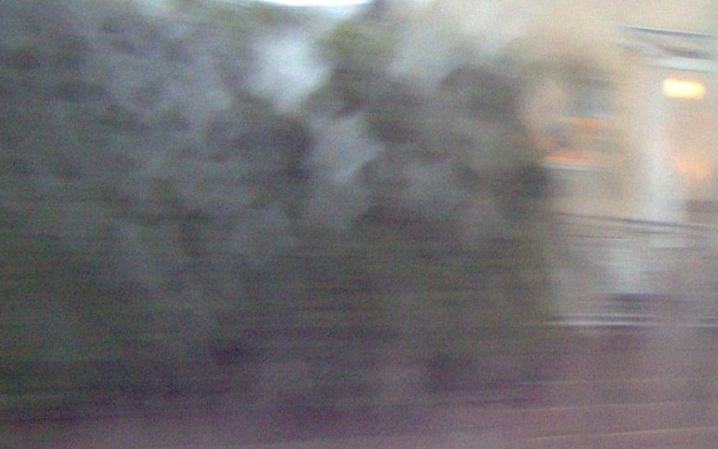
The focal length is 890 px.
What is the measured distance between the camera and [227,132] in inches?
162

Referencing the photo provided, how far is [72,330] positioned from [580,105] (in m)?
3.02

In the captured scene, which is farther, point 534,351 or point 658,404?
point 658,404

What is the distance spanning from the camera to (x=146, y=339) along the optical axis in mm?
3838

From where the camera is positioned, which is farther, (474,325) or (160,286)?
(474,325)

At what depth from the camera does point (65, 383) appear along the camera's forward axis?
146 inches

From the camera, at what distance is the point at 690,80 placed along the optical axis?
12840 mm

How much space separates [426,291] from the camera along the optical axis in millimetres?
4454

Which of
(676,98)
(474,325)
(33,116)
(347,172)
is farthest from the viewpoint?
(676,98)

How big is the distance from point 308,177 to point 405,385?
3.79 ft

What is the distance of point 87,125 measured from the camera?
3.76 metres

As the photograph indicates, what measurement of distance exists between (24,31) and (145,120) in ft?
1.80

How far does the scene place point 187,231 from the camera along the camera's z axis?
3899 mm

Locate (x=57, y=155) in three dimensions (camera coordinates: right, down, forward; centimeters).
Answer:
(-117, -26, 367)

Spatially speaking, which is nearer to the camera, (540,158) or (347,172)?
(347,172)

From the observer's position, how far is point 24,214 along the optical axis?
3.61 meters

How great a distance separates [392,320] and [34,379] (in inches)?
63.4

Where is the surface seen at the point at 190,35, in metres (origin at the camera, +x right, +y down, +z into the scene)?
(-0.73, -0.79, 4.07)

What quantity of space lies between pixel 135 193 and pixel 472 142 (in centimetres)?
176

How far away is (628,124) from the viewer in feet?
41.8

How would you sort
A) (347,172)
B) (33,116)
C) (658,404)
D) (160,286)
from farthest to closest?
1. (658,404)
2. (347,172)
3. (160,286)
4. (33,116)

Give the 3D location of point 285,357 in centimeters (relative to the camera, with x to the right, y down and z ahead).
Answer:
(-33, 58, 411)

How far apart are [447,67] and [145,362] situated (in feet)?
7.02
